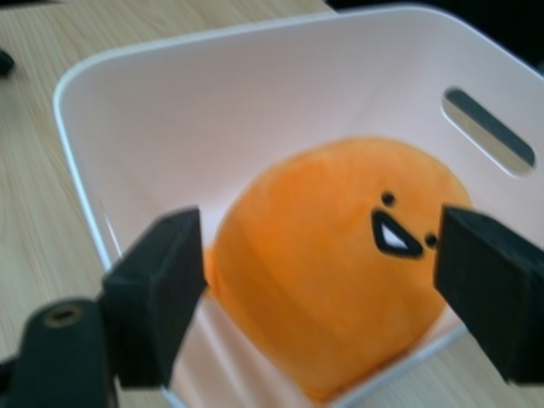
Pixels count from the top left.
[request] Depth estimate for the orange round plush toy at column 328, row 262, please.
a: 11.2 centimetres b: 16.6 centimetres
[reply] b: 16.6 centimetres
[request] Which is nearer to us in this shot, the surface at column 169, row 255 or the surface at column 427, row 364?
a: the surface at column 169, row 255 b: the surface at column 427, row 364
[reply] a: the surface at column 169, row 255
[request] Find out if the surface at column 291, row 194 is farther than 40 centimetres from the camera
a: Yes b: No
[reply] b: No
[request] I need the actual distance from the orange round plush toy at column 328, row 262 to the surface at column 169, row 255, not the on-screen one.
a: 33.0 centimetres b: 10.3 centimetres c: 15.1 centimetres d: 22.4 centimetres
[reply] b: 10.3 centimetres
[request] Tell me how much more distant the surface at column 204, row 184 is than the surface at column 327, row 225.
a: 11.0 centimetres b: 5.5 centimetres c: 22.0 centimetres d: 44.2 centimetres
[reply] a: 11.0 centimetres
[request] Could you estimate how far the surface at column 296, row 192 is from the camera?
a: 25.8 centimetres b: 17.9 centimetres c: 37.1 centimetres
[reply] b: 17.9 centimetres
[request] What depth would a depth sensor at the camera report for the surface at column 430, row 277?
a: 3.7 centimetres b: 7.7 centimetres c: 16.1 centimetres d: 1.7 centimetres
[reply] c: 16.1 centimetres
